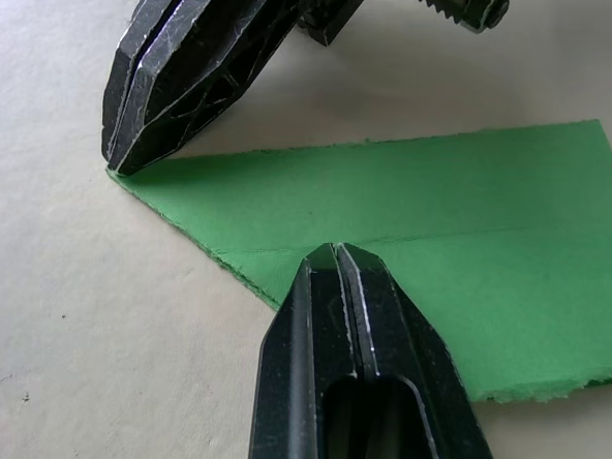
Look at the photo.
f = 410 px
[request] Is it more than 20 cm from the camera to point column 226, row 58?
A) Yes
B) No
[reply] B)
[request] How far away from the viewer does point column 438, row 273 sit?
A) 15.9 cm
B) 10.0 cm
[reply] B)
[request] Does point column 169, row 30 sit beyond the 4 cm mark from the camera?
A) Yes
B) No
[reply] A)
[request] how far away is point column 528, row 377 from the camera in this shot
A) 17.0 cm
B) 4.6 cm
C) 8.8 cm
[reply] C)
